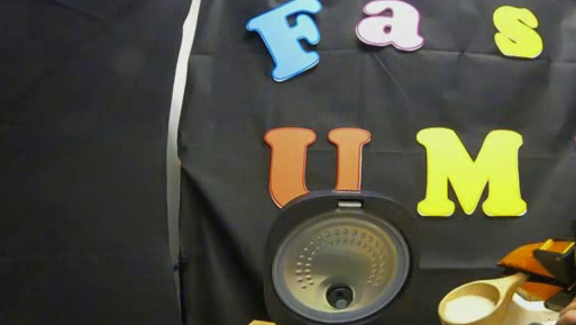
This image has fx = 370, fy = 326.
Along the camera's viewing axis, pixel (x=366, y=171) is 39.8 inches out.
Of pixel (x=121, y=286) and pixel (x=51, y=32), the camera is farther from pixel (x=121, y=286).
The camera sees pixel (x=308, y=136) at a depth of 41.8 inches.
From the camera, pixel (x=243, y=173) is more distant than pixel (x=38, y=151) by 14.9 inches.
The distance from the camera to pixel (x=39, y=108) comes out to 27.2 inches.
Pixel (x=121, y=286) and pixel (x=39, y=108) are 22.5 inches apart.
